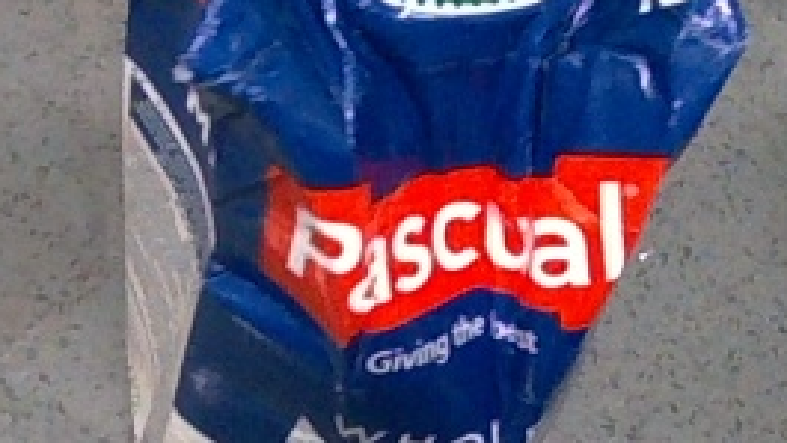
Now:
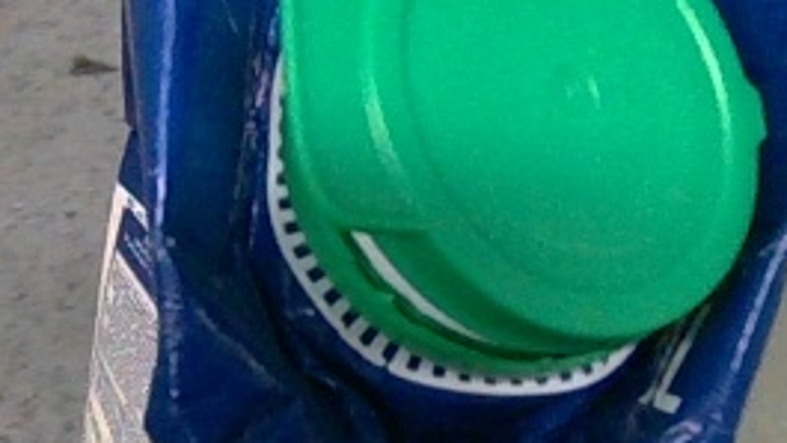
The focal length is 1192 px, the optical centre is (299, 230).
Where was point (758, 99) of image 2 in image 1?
moved
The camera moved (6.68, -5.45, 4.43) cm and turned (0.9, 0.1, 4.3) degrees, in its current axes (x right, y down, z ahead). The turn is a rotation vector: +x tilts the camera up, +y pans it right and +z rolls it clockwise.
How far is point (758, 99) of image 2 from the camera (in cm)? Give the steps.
Same point in image 1: it moved, so can't triangulate
Depth ≈ 7.5 cm
